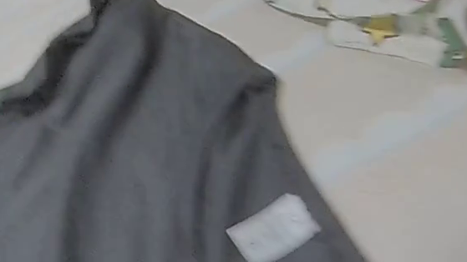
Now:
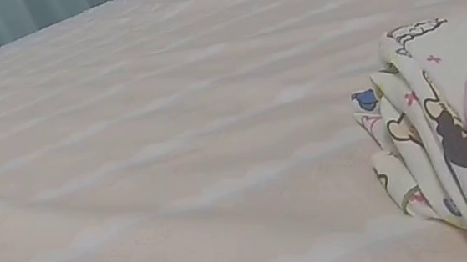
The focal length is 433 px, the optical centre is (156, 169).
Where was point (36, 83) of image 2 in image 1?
out of view
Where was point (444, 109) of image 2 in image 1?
out of view
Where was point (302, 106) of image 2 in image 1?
out of view
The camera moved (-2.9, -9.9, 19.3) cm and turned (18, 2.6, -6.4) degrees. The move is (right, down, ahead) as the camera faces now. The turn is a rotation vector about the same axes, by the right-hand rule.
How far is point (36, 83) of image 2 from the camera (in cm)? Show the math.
Same point in image 1: out of view, so can't triangulate
Depth by eye ~ 57.5 cm
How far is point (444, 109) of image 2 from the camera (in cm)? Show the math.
Same point in image 1: out of view, so can't triangulate
Depth by eye ~ 16.7 cm
